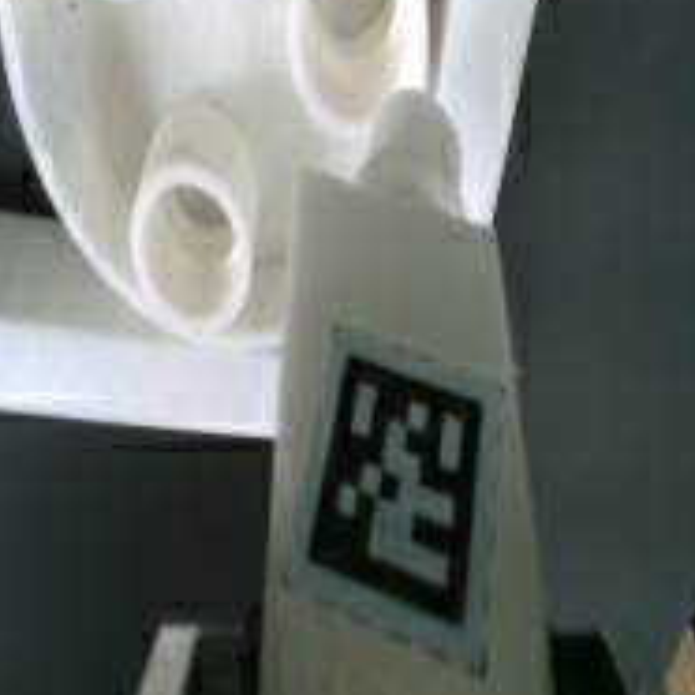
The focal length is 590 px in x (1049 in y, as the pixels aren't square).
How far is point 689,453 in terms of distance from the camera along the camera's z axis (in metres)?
0.245

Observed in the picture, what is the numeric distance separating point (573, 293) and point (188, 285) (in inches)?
5.25

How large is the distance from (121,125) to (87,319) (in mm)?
33

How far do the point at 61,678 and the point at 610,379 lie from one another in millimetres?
258

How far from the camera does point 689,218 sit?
7.94 inches

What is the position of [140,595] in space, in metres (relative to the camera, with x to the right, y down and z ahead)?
(-0.092, 0.062, 0.265)

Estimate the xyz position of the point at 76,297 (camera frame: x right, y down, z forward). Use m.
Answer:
(-0.081, -0.008, 0.178)

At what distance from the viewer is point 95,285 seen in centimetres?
18.1

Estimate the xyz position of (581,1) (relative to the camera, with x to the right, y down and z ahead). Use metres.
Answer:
(0.068, -0.057, 0.172)

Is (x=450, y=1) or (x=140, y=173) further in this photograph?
(x=140, y=173)

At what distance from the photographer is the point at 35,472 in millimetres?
234

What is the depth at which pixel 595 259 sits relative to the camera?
20.7cm

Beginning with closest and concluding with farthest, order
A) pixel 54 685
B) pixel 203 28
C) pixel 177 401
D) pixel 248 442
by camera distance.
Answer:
pixel 203 28 < pixel 177 401 < pixel 248 442 < pixel 54 685

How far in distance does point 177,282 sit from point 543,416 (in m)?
0.144

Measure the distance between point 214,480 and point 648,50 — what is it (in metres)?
0.177

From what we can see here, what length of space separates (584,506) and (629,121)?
4.14 inches

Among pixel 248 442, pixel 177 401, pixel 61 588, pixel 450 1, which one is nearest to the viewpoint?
pixel 450 1

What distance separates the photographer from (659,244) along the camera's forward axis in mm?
205

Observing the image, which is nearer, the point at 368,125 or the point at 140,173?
the point at 368,125

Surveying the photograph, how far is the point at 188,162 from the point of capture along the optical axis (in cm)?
15.4

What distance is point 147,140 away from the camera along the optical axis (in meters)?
0.172

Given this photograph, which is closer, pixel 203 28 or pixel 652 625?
pixel 203 28

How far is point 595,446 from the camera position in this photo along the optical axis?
24.1 cm
